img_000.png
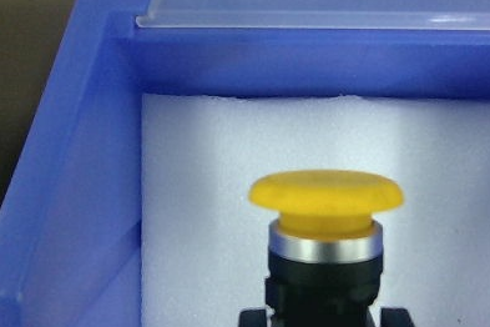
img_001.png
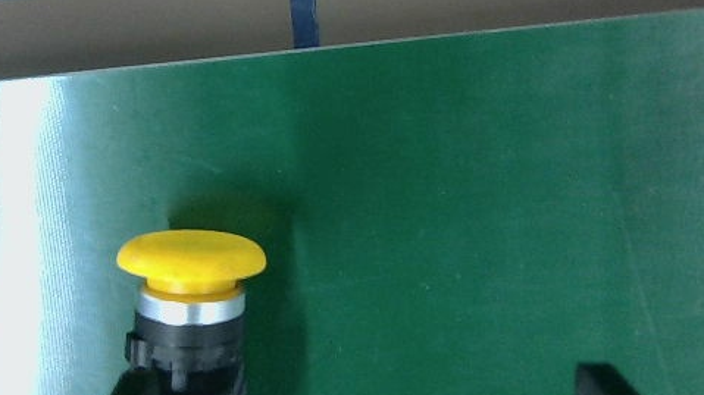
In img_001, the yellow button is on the left.
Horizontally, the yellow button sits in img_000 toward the right.
